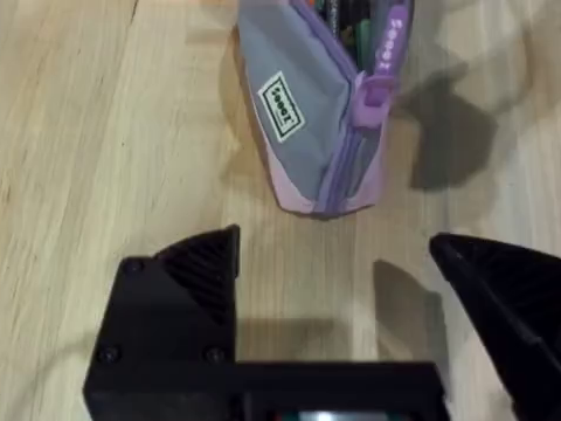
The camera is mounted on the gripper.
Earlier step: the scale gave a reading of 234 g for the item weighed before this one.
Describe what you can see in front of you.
A grey and purple zippered pouch lies on a light wooden surface, partly open with some pen-like items inside. Two black gripper fingers reach in from the bottom and right of the view, and shadows fall across the wood.
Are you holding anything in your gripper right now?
No, my gripper is open and there is nothing between its fingers.
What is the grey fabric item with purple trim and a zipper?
A pencil case
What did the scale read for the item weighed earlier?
234 g
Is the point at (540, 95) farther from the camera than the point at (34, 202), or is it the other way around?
the point at (540, 95)
